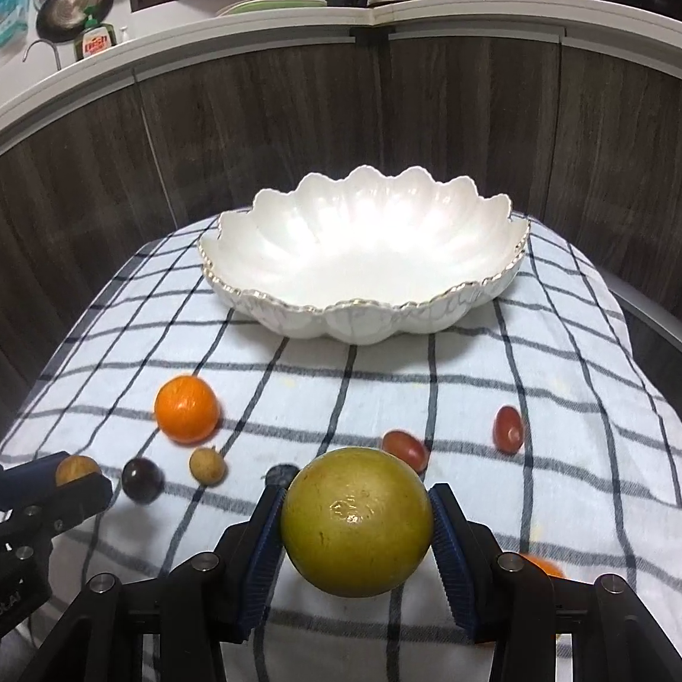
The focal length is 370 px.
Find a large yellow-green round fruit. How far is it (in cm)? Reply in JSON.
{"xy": [356, 530], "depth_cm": 8.7}
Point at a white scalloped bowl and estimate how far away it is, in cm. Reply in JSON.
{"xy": [292, 317], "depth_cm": 21.7}
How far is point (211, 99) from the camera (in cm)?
40.5
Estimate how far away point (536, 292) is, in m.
0.294
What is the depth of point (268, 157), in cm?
53.6
